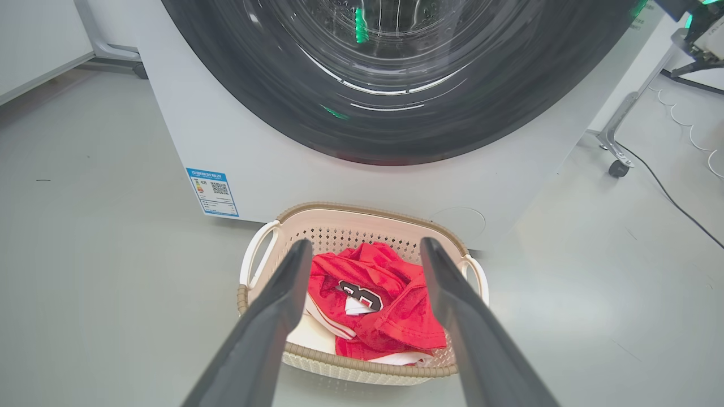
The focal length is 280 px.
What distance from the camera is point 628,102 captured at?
854 mm

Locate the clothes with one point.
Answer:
[391, 305]

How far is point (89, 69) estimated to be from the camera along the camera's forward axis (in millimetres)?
776

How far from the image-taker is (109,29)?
0.729m

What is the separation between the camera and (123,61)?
0.786m
